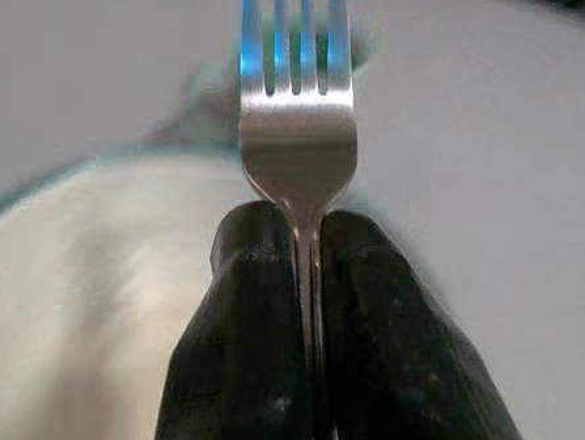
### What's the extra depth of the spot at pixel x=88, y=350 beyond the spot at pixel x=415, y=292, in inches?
5.5 in

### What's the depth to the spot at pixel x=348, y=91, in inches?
4.8 in

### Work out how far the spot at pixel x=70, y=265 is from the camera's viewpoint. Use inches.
8.1 in

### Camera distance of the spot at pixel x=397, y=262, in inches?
3.0 in

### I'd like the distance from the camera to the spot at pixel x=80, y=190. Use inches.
7.9 in

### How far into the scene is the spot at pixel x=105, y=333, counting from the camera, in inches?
8.5 in

